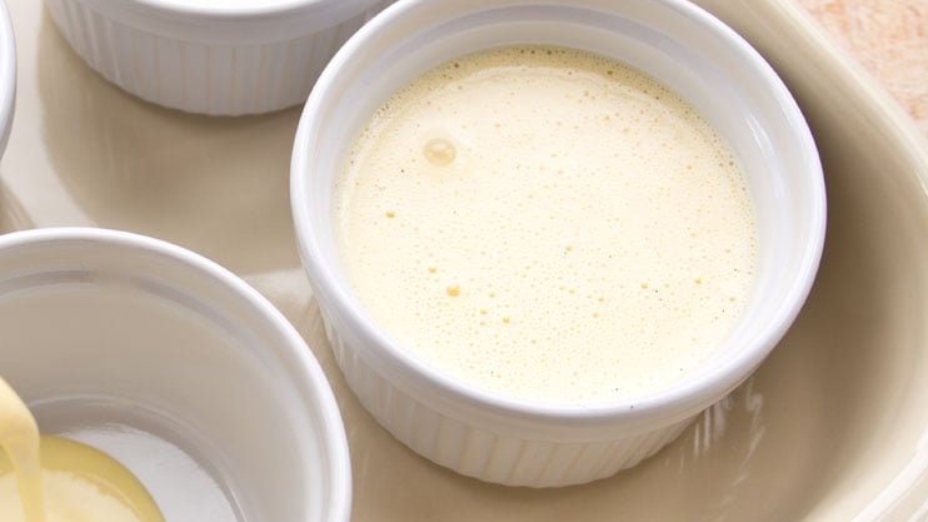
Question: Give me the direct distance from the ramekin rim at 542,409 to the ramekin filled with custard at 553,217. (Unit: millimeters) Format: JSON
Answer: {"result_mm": 47}

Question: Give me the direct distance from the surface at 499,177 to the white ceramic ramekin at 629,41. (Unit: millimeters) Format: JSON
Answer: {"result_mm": 36}

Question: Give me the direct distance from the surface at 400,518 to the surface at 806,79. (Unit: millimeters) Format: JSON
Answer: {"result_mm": 103}

